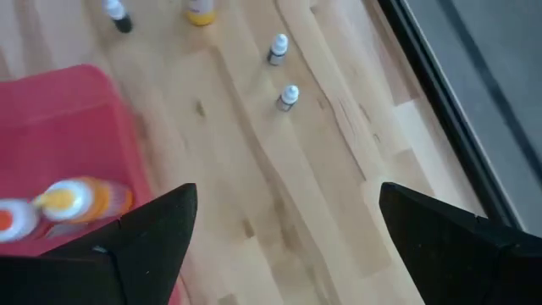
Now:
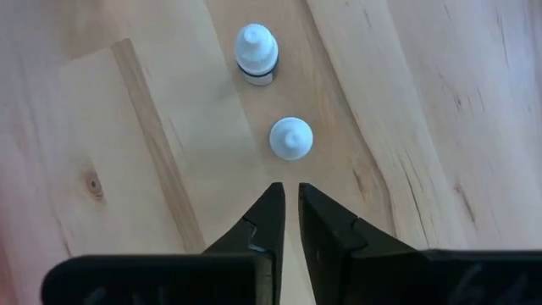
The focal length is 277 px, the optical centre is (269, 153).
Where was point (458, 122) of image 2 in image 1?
[356, 79]
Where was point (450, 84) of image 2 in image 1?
[350, 65]
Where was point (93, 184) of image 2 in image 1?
[200, 108]
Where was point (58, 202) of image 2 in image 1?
[180, 118]
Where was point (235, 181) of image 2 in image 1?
[266, 105]
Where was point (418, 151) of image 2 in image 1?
[342, 91]
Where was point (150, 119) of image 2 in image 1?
[226, 79]
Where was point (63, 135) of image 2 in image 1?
[183, 86]
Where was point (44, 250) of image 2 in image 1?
[172, 142]
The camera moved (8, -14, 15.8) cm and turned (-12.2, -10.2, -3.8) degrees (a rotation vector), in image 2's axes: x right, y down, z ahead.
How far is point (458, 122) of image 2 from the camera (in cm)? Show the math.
Same point in image 1: (356, 79)
Lens distortion: small
Without the rotation = (356, 79) rotated by (12.2, 10.2, 3.8) degrees = (433, 10)
Shift in y = 10 - 122 = -112 px
Pixels from centre = 10 - 153 = -143 px
Depth = (focal length * move down - pixels from centre * move ahead) / shift = (277 * (-14) - (-143) * 15.8) / (-112) = (-3878 - (-2259.4)) / (-112) = -1618.6 / (-112) = 14.5 cm
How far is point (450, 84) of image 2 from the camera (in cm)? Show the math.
Same point in image 1: (350, 65)
Lens distortion: small
Without the rotation = (350, 65) rotated by (12.2, 10.2, 3.8) degrees = (428, -8)
Shift in y = -8 - 84 = -92 px
Pixels from centre = -8 - 153 = -161 px
Depth = (focal length * move down - pixels from centre * move ahead) / shift = (277 * (-14) - (-161) * 15.8) / (-92) = (-3878 - (-2543.8)) / (-92) = -1334.2 / (-92) = 14.5 cm
